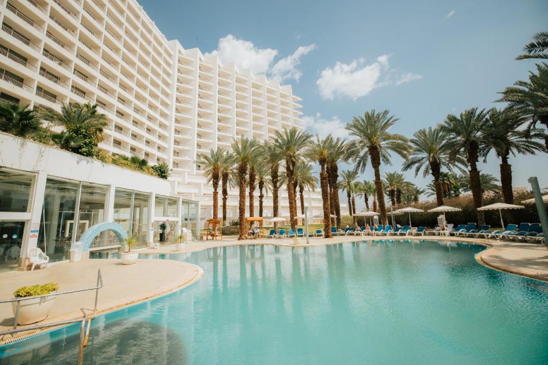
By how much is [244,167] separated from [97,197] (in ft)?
46.9

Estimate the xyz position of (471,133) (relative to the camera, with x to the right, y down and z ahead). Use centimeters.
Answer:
(1736, -428, 2094)

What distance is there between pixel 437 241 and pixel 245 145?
1930 cm

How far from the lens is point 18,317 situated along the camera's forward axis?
4.62 m

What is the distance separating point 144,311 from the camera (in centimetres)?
585

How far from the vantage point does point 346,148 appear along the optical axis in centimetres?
2612

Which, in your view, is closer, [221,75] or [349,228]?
[349,228]

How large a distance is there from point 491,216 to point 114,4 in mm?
55999

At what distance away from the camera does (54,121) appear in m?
18.0

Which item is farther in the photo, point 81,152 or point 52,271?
point 81,152

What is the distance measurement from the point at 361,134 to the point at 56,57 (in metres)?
35.6

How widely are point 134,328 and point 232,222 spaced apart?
38075 millimetres

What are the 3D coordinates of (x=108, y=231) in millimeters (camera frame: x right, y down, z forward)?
(-10563, 3150, 15258)

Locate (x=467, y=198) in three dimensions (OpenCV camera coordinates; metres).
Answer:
(21.56, 1.78, 26.50)

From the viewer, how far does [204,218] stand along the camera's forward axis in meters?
47.1

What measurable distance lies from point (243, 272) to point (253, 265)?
4.63 ft

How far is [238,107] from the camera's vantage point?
193ft

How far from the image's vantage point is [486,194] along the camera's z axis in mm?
34812

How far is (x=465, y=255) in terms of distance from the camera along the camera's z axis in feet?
38.9

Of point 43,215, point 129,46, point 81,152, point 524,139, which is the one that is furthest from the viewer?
point 129,46

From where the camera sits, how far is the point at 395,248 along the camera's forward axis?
15.6m

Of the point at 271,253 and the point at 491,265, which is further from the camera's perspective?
the point at 271,253

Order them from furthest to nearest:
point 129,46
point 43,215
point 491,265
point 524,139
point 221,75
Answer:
point 221,75 → point 129,46 → point 524,139 → point 43,215 → point 491,265
